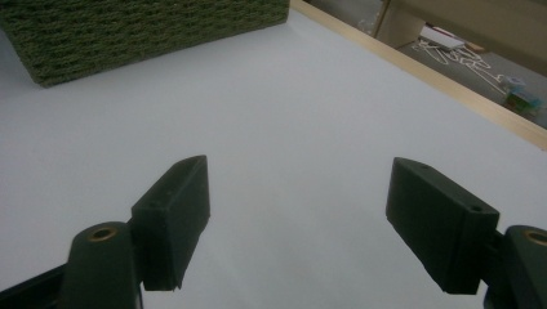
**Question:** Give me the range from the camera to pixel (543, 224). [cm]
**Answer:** 25.7

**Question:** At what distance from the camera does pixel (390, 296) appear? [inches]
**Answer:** 7.9

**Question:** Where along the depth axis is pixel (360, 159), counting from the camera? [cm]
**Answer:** 28.9

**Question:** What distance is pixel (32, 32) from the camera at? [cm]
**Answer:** 27.4

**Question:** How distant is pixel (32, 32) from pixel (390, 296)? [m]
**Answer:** 0.396

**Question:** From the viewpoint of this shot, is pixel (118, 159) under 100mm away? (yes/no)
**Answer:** no

